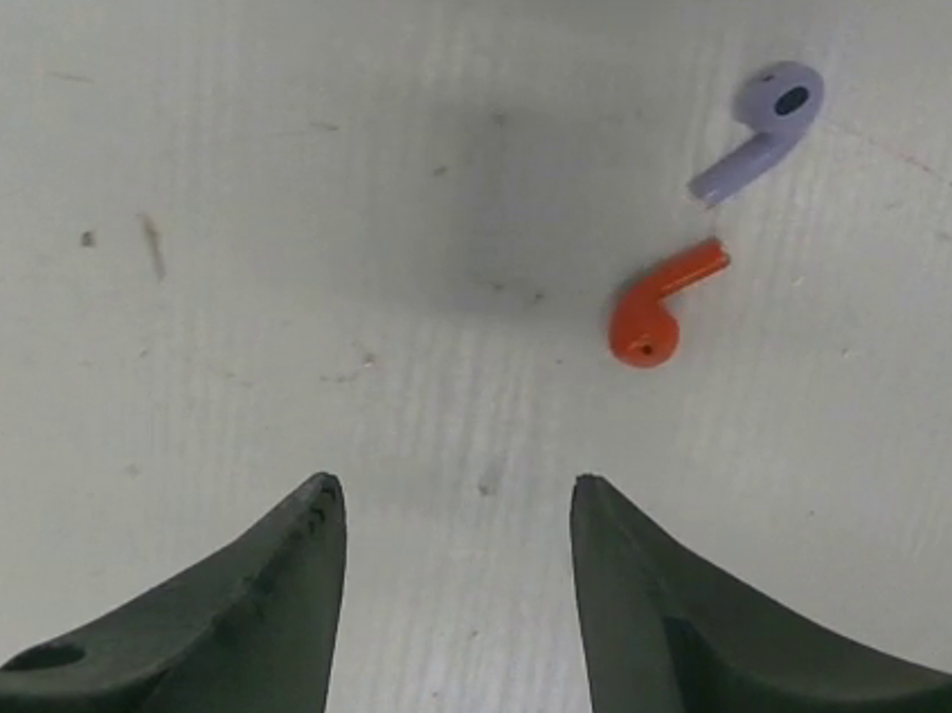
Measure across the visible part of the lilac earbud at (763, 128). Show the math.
Physical size: about 2.9 cm
Endpoints: (723, 199), (800, 64)
Size in the image = sqrt((800 - 723)^2 + (199 - 64)^2) = 155 px
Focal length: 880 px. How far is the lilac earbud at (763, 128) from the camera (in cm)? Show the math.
Depth = focal length * physical size / size in the image = 880 * 2.9 / 155 = 16.5 cm
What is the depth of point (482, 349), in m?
0.20
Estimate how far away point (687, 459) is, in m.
0.21
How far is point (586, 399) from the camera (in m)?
0.21
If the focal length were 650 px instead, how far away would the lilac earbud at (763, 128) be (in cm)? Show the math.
Depth = focal length * physical size / size in the image = 650 * 2.9 / 155 = 12.2 cm
